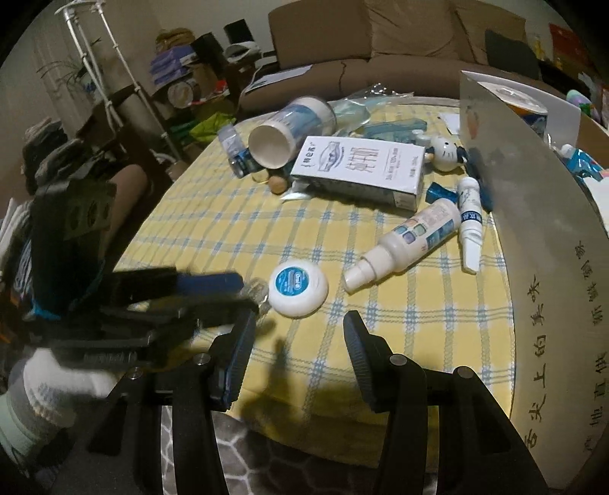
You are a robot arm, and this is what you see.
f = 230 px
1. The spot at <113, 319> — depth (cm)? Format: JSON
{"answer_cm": 9.5}
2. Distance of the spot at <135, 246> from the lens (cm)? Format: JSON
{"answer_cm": 32.3}
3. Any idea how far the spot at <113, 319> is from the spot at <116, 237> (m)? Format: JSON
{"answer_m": 0.780}
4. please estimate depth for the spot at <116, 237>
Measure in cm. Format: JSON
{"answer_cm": 64.6}
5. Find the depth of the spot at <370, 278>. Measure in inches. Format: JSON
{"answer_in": 6.5}
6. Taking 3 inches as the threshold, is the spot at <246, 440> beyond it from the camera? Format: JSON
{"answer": true}
